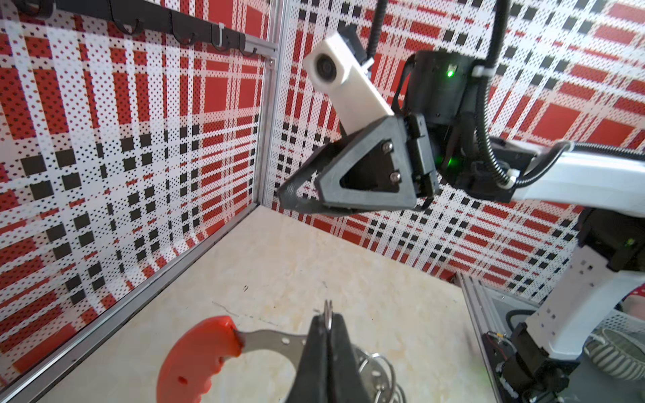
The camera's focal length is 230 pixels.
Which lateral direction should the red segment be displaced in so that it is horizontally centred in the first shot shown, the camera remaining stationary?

Left

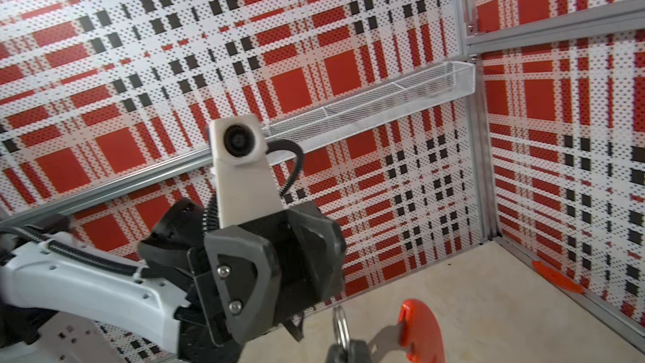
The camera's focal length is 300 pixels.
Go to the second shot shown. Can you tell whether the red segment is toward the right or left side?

Left

